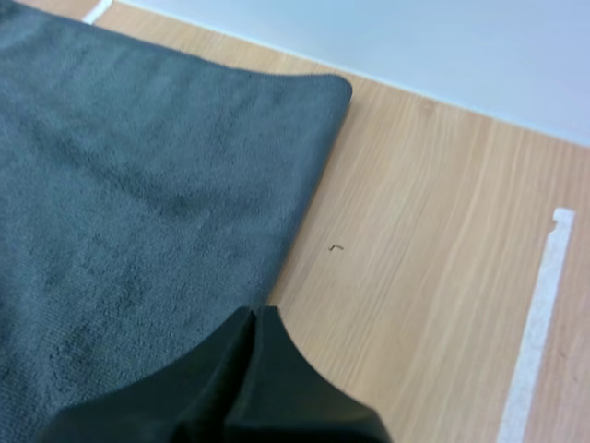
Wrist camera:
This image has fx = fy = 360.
When pixel [492, 28] and pixel [41, 27] are compared by camera distance, the farther is pixel [41, 27].
Pixel [244, 362] appears at a camera distance of 87 millimetres.
The picture puts pixel [280, 44] at a depth of 311 millimetres.
Measured from the camera, pixel [74, 222] is 254 millimetres away.
From the viewpoint of this photo, pixel [560, 91] is 233 millimetres away.
The depth of pixel [267, 294] is 223 millimetres.
The distance of pixel [280, 44] from pixel [492, 28] is about 168 millimetres.
